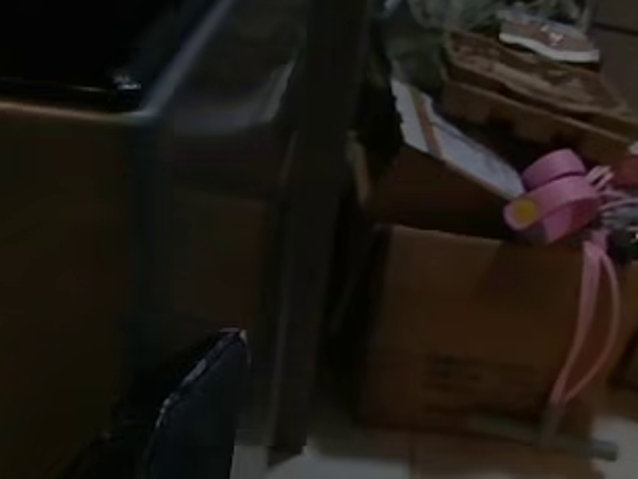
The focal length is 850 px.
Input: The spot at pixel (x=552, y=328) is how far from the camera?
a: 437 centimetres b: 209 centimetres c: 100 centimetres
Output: c
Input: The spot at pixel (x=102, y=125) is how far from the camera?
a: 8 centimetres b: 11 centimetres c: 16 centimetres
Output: b
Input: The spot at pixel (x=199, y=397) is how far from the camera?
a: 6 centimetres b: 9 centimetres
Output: b
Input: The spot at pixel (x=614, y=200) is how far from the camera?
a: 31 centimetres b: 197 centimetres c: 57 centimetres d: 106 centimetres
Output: d
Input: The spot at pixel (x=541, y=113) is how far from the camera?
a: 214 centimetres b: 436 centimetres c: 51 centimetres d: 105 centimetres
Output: d
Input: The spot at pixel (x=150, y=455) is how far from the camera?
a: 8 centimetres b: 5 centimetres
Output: a
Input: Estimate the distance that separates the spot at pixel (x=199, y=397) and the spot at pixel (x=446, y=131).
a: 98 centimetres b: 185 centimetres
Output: a
